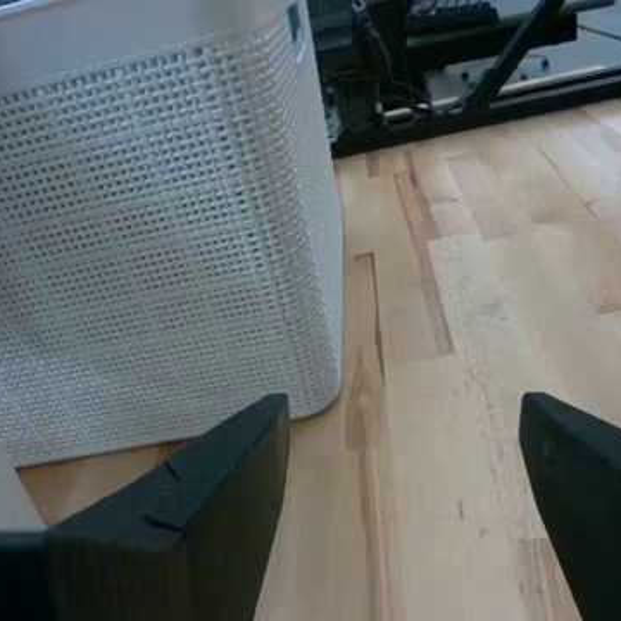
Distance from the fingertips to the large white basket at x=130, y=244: 19.5 cm.
